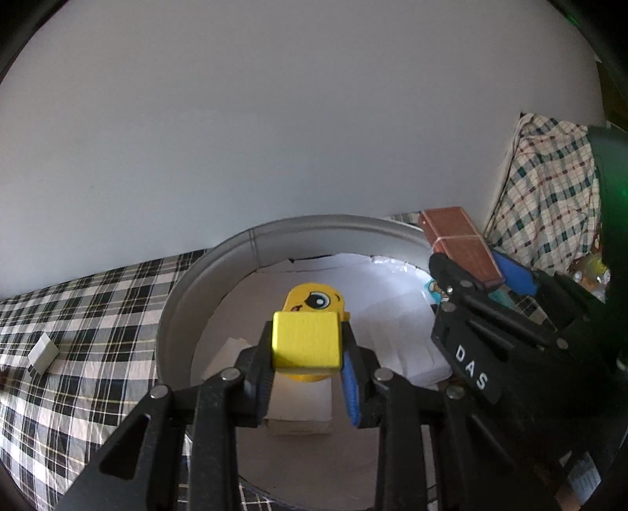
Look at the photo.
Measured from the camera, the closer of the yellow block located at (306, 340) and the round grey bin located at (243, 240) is the yellow block.
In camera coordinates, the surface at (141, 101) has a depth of 18.5cm.
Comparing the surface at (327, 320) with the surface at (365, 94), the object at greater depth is the surface at (365, 94).
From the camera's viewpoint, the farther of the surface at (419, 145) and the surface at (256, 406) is the surface at (419, 145).
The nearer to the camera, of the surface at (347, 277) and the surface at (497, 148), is the surface at (347, 277).
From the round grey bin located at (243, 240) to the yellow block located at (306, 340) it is 14.9cm.
